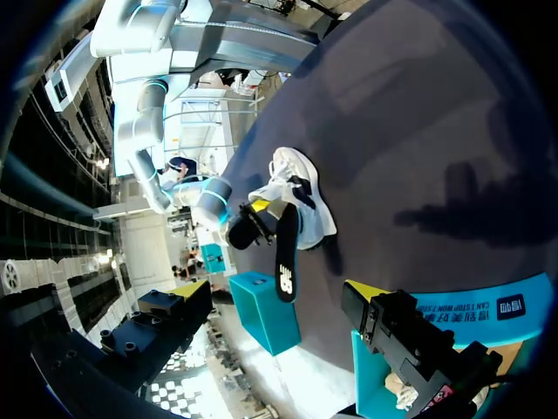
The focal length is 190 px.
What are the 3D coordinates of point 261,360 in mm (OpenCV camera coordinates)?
(-442, 3897, 3764)

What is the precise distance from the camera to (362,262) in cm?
37.0

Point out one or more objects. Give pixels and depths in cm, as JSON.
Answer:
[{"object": "white shoe", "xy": [305, 188], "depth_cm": 42.3}]

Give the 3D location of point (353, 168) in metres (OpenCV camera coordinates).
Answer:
(0.161, -0.095, 0.360)

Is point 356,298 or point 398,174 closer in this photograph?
point 356,298

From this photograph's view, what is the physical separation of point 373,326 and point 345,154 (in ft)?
1.20

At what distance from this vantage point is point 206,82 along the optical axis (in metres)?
2.38

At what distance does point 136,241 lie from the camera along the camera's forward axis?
513.5 centimetres

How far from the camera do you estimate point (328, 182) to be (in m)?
0.43

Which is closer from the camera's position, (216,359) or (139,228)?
(139,228)

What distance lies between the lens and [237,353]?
5.78 meters

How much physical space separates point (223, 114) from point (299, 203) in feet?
11.03

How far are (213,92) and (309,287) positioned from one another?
3810 millimetres

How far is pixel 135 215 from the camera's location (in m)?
5.18

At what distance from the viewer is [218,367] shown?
5.57 meters

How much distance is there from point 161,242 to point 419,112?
7.06m

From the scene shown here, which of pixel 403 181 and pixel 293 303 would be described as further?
pixel 293 303

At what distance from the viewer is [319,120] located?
0.41 meters
